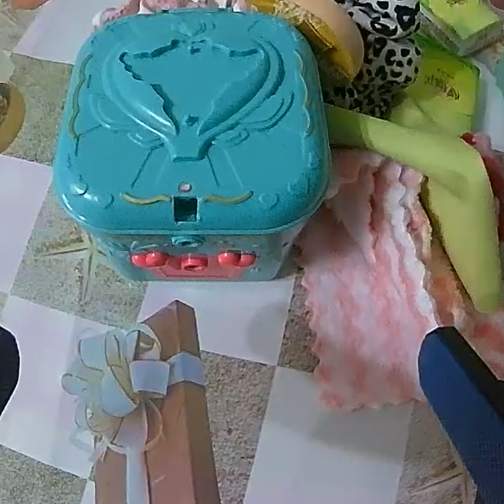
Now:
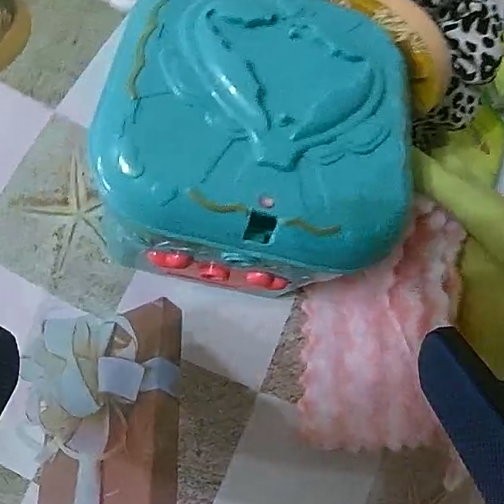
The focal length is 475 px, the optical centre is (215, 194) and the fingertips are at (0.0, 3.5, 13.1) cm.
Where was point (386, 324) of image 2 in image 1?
[387, 281]
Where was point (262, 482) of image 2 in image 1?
[295, 450]
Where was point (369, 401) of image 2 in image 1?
[386, 358]
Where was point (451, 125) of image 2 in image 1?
[396, 81]
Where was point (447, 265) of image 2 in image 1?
[407, 208]
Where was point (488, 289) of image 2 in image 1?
[454, 220]
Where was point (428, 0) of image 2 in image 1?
out of view
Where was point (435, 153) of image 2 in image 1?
[394, 111]
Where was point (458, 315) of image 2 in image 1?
[431, 250]
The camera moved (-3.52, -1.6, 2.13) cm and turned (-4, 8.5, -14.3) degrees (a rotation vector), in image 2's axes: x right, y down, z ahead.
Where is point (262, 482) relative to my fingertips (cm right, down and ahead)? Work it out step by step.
Same point in image 1: (295, 450)
Lens distortion: large, but it has little effect on this depth
With the camera's turn undone = (295, 450) rotated by (4, -8.5, 14.3) degrees = (164, 411)
Shift in x = 164 - 262 = -98 px
Pixels from centre = 164 - 215 = -51 px
Depth = (focal length * move right - pixels from centre * move ahead) / shift = (475 * (-3.52) - (-51) * 2.13) / (-98) = (-1672 - (-108.63)) / (-98) = -1563.37 / (-98) = 16.0 cm
Right of the camera ~ 1.8 cm
Down from the camera ~ 11.2 cm
From the fingertips = (right, down, depth) - fingertips = (1.8, 11.2, 16.0) - (0.0, 3.5, 13.1) = (1.8, 7.7, 2.9) cm
Would closing now pinch that exact spot? no
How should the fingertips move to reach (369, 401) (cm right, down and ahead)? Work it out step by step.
Same point in image 1: (386, 358)
Lens distortion: large, but it has little effect on this depth
With the camera's turn undone = (386, 358) rotated by (4, -8.5, 14.3) degrees = (269, 343)
Shift in x = 269 - 369 = -100 px
Pixels from centre = 269 - 215 = 54 px
Depth = (focal length * move right - pixels from centre * move ahead) / shift = (475 * (-3.52) - 54 * 2.13) / (-100) = (-1672 - 115.02) / (-100) = -1787.02 / (-100) = 17.9 cm
Right of the camera ~ 6.4 cm
Down from the camera ~ 8.7 cm
From the fingertips = (right, down, depth) - fingertips = (6.4, 8.7, 17.9) - (0.0, 3.5, 13.1) = (6.4, 5.2, 4.8) cm
Would closing now pinch that exact spot? no
